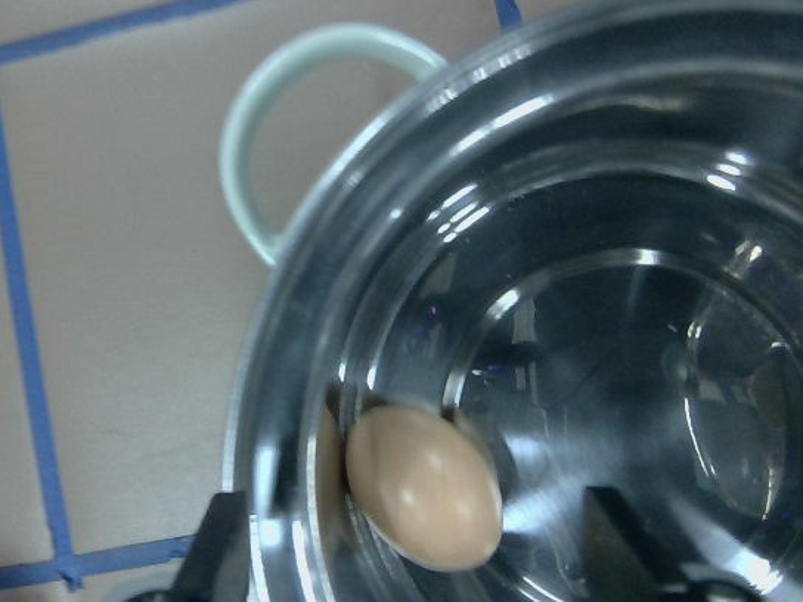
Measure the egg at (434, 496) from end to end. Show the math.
Physical size ≈ 6.2 cm
Edges: (358, 420), (492, 554)
Apparent size = √((492 − 358)² + (554 − 420)²) = 190 px
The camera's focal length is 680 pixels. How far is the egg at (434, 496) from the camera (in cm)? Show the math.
Distance from the camera = focal length × physical size ÷ apparent size = 680 × 6.2 ÷ 190 = 22.2 cm
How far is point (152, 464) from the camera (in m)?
0.304
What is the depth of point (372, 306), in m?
0.203
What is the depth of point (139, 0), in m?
0.320
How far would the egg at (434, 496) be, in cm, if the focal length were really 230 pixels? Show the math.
Distance from the camera = focal length × physical size ÷ apparent size = 230 × 6.2 ÷ 190 = 7.5 cm
